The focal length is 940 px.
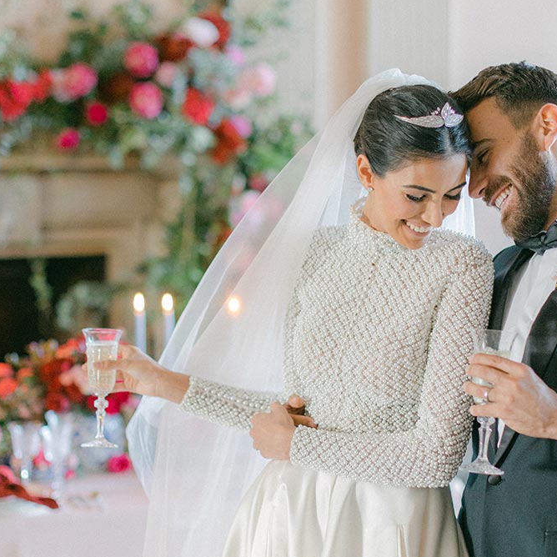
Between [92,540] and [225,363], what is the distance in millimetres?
829

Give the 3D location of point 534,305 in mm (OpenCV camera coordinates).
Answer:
(526, 56, 1922)

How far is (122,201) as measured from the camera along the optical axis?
15.7 feet

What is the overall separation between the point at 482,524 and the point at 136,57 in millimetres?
2833

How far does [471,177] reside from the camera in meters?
2.10

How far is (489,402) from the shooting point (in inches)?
68.2

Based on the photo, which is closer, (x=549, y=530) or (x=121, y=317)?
(x=549, y=530)

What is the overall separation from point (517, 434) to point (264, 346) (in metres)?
0.73

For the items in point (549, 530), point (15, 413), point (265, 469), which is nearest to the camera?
point (549, 530)

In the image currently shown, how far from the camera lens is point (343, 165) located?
2.26m

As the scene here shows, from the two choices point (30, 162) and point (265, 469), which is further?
point (30, 162)

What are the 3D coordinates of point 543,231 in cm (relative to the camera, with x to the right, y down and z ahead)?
(56, -10, 199)

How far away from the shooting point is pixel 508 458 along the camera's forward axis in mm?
1883

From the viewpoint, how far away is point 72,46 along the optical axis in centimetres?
428

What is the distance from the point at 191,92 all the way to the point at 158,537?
2318 millimetres

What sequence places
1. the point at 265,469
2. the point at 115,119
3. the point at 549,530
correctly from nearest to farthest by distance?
the point at 549,530 → the point at 265,469 → the point at 115,119

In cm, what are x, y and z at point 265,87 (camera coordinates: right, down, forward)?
(-6, -87, 430)

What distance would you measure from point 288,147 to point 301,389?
2364mm

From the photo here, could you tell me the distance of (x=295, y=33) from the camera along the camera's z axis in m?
4.64

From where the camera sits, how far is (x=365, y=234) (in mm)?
2146

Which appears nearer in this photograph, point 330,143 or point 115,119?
point 330,143

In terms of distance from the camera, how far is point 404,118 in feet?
6.52

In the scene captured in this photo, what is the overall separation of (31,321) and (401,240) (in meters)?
3.28
